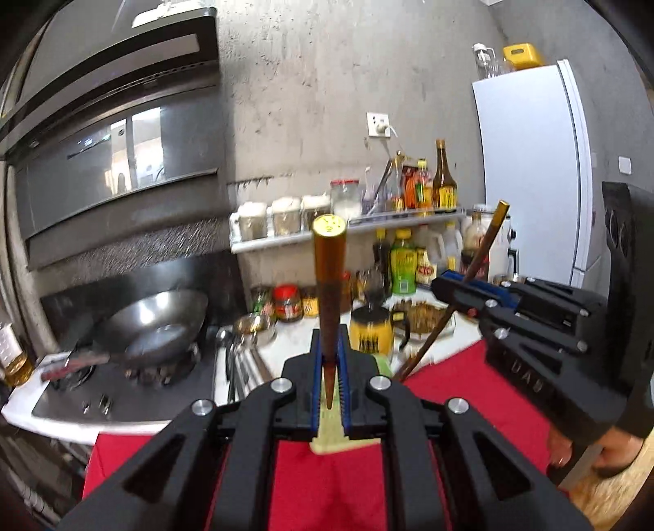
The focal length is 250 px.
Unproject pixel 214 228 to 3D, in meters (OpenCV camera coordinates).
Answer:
(-0.333, -0.140, 0.693)

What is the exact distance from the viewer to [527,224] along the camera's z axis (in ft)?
2.558

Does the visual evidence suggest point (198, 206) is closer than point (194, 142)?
No

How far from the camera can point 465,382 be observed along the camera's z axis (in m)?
0.445

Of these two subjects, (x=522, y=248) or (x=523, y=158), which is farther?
(x=522, y=248)

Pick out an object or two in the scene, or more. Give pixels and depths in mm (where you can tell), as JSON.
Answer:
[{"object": "yellow mug", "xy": [370, 329], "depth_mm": 501}, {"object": "fridge", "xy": [531, 171], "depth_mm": 693}, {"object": "brown chopstick", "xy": [329, 286]}, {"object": "wok", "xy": [155, 318], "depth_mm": 623}]

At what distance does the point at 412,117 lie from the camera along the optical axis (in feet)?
2.534

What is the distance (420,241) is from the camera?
34.21 inches

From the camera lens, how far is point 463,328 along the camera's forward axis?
637 mm

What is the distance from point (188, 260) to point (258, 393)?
2.447 feet

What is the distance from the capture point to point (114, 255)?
59.8 cm

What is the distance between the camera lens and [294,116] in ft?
2.176

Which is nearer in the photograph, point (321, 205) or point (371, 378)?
point (371, 378)

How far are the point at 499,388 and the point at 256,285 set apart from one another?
73.2 centimetres

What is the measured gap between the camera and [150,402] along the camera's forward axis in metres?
0.428

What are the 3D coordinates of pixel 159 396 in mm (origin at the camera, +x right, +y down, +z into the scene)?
(-397, 289, 450)

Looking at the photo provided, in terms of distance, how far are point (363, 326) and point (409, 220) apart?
40.5cm

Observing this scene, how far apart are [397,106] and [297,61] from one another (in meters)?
0.389
